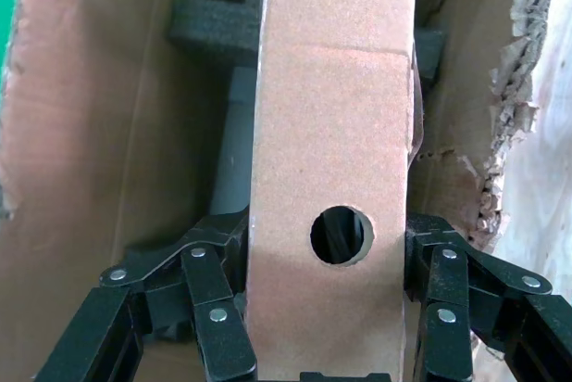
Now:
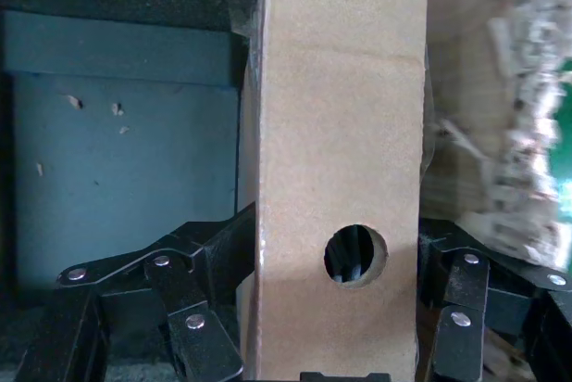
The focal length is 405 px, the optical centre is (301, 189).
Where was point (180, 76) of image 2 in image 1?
hidden
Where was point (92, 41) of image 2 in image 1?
hidden
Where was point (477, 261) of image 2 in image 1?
on the gripper
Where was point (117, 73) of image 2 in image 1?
hidden
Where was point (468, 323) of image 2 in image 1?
on the gripper
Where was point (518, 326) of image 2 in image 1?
on the gripper
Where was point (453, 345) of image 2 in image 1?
on the gripper
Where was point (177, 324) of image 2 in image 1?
on the gripper
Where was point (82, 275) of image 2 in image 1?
on the gripper
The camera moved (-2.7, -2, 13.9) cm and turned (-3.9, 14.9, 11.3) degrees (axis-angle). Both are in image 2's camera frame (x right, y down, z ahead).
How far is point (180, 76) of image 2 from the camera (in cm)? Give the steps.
Match in image 1: hidden, so can't triangulate
Depth: about 31.1 cm
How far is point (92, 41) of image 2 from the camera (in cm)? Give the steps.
Match in image 1: hidden, so can't triangulate
Depth: about 29.3 cm
